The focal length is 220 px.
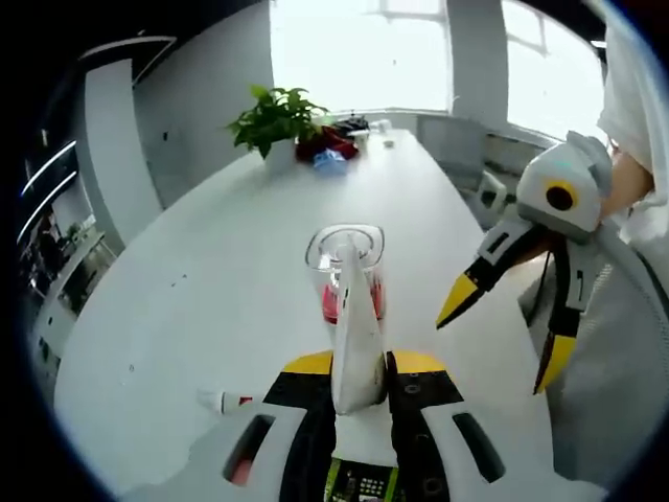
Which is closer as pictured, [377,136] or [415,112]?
[377,136]

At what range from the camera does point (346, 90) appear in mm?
1638

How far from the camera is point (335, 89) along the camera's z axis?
1.630 metres

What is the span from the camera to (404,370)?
0.282ft

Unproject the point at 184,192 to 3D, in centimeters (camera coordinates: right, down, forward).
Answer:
(-229.9, -86.6, 219.6)

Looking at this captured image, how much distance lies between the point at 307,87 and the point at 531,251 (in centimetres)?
224.9

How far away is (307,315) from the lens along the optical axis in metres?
0.278

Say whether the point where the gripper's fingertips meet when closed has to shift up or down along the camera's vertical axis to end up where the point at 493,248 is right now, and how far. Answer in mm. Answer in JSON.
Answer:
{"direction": "up", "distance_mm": 59}

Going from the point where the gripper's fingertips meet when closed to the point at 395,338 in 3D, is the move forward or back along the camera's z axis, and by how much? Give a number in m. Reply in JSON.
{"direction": "forward", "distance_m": 0.120}

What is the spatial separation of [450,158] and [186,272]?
140.9 centimetres

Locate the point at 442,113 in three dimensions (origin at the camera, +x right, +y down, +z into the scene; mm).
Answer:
(821, -1372, 1660)

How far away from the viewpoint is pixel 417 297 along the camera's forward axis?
289 mm

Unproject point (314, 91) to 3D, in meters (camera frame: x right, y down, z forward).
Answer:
(-0.402, -1.579, 1.637)

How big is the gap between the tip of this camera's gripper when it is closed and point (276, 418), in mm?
74

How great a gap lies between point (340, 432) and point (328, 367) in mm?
136

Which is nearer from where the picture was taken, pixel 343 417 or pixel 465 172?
pixel 343 417

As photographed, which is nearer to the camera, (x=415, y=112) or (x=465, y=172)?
(x=465, y=172)

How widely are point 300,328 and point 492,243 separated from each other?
0.236 meters

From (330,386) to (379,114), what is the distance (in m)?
2.187

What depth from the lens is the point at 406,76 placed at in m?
1.492

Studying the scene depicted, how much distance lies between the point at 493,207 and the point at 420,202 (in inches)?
34.20

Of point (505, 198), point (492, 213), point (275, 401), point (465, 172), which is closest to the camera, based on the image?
point (275, 401)

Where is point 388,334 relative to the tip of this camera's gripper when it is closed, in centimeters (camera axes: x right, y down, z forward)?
(4.0, 4.0, 12.5)

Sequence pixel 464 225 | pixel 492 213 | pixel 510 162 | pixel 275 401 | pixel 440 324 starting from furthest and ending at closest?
pixel 510 162
pixel 492 213
pixel 464 225
pixel 440 324
pixel 275 401

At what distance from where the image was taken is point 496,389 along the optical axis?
0.571 ft

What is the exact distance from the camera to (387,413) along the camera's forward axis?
176 millimetres

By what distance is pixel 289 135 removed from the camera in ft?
2.195
